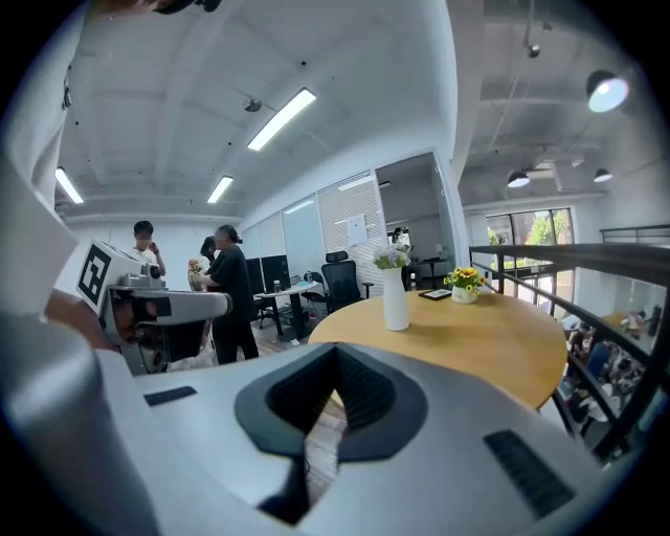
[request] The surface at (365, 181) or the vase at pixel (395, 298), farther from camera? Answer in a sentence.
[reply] The farther one is the surface at (365, 181).
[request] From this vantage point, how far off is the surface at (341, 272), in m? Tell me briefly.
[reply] Maybe 2.12 m.
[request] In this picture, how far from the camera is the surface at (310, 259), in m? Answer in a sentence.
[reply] I'd say 2.83 m.
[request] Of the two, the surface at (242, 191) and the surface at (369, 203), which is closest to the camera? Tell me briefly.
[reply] The surface at (369, 203).
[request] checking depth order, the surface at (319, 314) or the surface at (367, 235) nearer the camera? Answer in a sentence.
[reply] The closer one is the surface at (367, 235).
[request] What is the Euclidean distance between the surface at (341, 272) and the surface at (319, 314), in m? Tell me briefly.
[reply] About 0.88 m apart.
